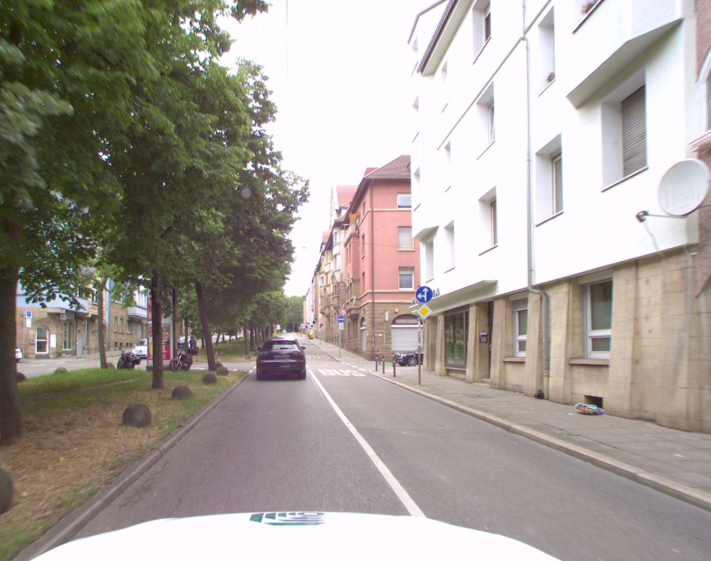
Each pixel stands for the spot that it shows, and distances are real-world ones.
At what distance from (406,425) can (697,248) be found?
540 cm

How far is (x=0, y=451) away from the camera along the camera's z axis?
186 inches

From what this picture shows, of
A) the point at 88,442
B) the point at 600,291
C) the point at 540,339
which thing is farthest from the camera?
the point at 540,339

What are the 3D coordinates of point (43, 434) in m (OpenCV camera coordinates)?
(-4.48, 2.16, 5.73)

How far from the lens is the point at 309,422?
8.19 m

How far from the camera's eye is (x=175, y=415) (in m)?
8.04

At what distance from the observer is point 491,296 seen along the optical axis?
15474mm

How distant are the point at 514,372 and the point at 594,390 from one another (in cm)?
348

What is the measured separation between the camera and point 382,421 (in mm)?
8583

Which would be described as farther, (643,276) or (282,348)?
(282,348)

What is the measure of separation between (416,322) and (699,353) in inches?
1166

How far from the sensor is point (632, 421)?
8.81 m

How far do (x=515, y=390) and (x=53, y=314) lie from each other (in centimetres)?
3386

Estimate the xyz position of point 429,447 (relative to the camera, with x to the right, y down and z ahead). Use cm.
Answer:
(103, 240, 662)

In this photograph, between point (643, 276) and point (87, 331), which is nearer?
point (643, 276)

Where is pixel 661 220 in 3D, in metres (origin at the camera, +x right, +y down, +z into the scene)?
(5.09, -0.93, 8.98)

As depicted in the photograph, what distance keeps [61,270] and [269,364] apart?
7.72 metres

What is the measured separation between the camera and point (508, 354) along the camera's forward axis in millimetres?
14536

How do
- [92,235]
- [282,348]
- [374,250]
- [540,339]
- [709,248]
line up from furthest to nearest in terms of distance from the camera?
1. [374,250]
2. [282,348]
3. [92,235]
4. [540,339]
5. [709,248]

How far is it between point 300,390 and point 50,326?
28792 mm

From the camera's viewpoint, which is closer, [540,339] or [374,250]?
[540,339]

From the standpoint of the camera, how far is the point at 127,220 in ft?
23.5

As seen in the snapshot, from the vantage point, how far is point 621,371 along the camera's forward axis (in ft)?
31.6
